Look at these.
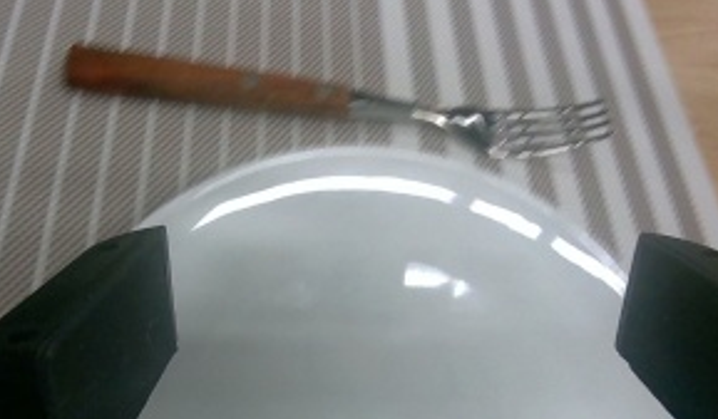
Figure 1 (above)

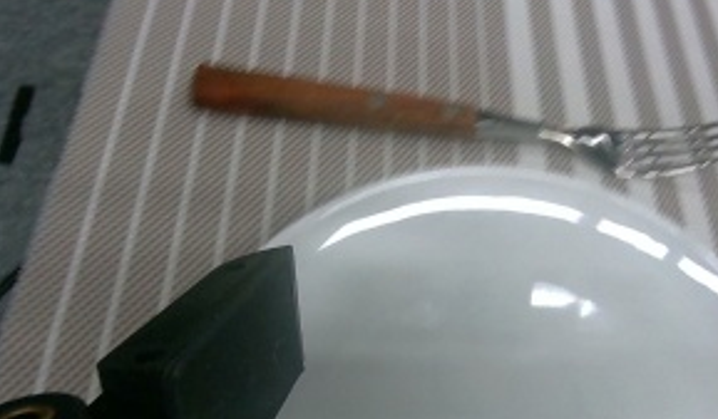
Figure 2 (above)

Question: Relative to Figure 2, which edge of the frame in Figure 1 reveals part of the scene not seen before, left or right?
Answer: right

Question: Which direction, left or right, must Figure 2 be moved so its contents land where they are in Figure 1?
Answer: left

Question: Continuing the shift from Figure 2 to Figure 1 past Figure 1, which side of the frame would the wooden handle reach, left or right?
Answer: left

